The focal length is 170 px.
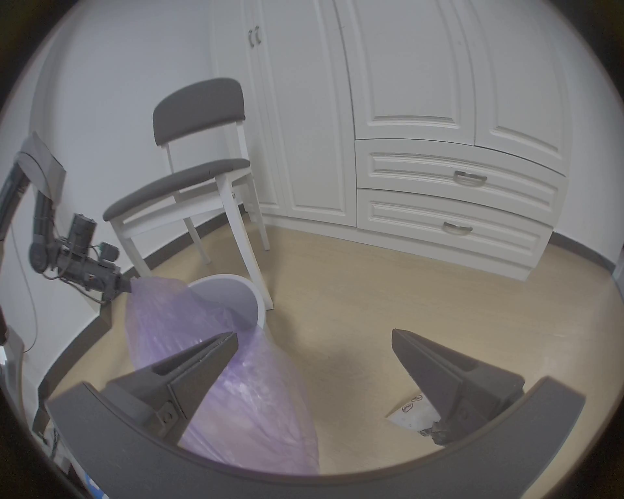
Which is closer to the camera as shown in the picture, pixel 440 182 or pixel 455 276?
pixel 440 182

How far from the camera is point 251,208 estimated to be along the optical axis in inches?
42.51

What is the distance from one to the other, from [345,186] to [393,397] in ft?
2.264

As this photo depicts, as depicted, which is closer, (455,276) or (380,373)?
(380,373)

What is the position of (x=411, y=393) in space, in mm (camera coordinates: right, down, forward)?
(218, 313, 265)

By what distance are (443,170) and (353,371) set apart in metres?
0.625

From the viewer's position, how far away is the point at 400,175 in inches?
20.07

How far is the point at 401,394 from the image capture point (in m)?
0.270

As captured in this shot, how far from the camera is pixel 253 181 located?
0.638 meters

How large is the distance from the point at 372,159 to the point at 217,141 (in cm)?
95.9

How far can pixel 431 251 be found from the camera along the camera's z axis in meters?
0.600

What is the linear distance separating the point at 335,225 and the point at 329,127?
0.431m

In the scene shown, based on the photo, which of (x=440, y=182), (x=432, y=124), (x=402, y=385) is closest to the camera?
(x=402, y=385)

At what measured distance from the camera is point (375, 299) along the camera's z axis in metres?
0.502

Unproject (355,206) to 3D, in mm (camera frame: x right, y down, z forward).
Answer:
(183, -179, 681)

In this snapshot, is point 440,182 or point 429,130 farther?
point 440,182

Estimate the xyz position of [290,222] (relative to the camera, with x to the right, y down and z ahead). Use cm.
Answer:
(-12.2, -16.0, 95.8)

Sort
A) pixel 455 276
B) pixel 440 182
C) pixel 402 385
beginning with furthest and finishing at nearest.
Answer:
pixel 455 276 > pixel 440 182 > pixel 402 385

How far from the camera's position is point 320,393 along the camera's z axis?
30.5 centimetres

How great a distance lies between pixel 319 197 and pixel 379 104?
1.457 feet

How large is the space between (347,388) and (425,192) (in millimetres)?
613

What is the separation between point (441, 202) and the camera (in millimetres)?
476

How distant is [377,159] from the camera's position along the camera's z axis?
1.706ft
